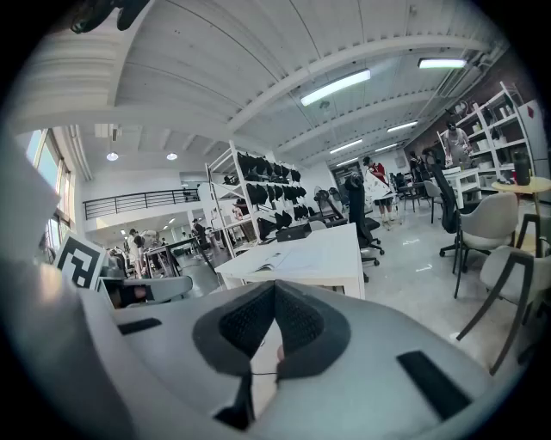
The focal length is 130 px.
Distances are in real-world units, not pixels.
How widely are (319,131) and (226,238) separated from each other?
346.6 centimetres

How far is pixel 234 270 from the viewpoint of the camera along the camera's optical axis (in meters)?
0.65

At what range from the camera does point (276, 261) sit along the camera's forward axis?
519mm

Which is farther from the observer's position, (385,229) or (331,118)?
(331,118)

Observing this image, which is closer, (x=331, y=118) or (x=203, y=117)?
(x=203, y=117)

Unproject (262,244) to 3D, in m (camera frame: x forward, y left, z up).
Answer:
(1.083, 0.113, -0.221)

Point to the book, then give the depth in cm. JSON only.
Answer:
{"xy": [272, 260], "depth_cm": 52.5}

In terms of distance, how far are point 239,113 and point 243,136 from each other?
0.63m

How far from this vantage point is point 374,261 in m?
1.34

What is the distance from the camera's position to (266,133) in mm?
2817

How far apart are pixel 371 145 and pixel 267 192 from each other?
475.7 cm

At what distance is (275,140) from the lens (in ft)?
10.68

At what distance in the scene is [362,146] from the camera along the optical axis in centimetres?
380.7

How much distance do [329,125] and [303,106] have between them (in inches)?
44.62

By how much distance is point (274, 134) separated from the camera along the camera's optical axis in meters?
2.96

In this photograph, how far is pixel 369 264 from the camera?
141.0 centimetres

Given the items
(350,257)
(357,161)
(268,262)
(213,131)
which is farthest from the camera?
(357,161)

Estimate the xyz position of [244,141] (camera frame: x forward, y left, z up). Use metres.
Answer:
(2.519, 0.678, 1.668)
